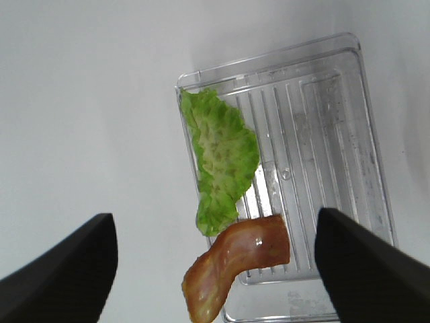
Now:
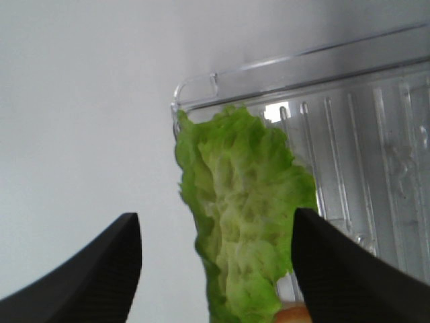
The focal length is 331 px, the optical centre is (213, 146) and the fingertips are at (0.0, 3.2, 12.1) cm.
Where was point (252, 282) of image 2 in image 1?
[220, 195]
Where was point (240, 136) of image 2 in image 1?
[213, 110]
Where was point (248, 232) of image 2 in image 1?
[218, 167]
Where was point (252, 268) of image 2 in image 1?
[220, 187]
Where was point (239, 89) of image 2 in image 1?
[212, 78]
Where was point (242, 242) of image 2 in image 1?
[214, 172]
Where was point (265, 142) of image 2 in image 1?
[227, 115]
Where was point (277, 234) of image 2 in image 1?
[235, 169]
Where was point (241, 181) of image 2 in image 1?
[213, 136]
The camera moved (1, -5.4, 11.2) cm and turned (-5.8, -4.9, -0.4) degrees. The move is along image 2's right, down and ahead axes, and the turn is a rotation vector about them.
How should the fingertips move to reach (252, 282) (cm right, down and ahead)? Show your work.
Same point in image 1: (220, 195)
Lens distortion: small
With the camera's turn undone = (220, 195) rotated by (5.8, 4.9, 0.4) degrees = (248, 161)
Disparity in y = 161 - 282 = -121 px
Pixels from centre = 161 - 146 = 15 px
Depth = (focal length * move down - pixels from centre * move ahead) / disparity = (331 * (-5.4) - 15 * 11.2) / (-121) = (-1787.4 - 168) / (-121) = -1955.4 / (-121) = 16.2 cm
Right of the camera = (x - centre x) * depth / focal length = (252 - 213) * 16.2 / 331 = 1.9 cm
Down from the camera = (y - centre y) * depth / focal length = (282 - 146) * 16.2 / 331 = 6.7 cm
From the fingertips = (right, down, depth) - fingertips = (1.9, 6.7, 16.2) - (0.0, 3.2, 12.1) = (1.9, 3.5, 4.1) cm
Between the fingers? no
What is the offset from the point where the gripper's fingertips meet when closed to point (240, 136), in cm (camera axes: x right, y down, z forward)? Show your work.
Same point in image 1: (213, 110)
Lens distortion: small
With the camera's turn undone = (213, 110) rotated by (5.8, 4.9, 0.4) degrees = (242, 75)
Disparity in y = 75 - 136 = -61 px
Pixels from centre = 75 - 146 = -71 px
Depth = (focal length * move down - pixels from centre * move ahead) / disparity = (331 * (-5.4) - (-71) * 11.2) / (-61) = (-1787.4 - (-795.2)) / (-61) = -992.2 / (-61) = 16.3 cm
Right of the camera = (x - centre x) * depth / focal length = (240 - 213) * 16.3 / 331 = 1.3 cm
Down from the camera = (y - centre y) * depth / focal length = (136 - 146) * 16.3 / 331 = -0.5 cm
From the fingertips = (right, down, depth) - fingertips = (1.3, -0.5, 16.3) - (0.0, 3.2, 12.1) = (1.3, -3.7, 4.2) cm
Between the fingers? no
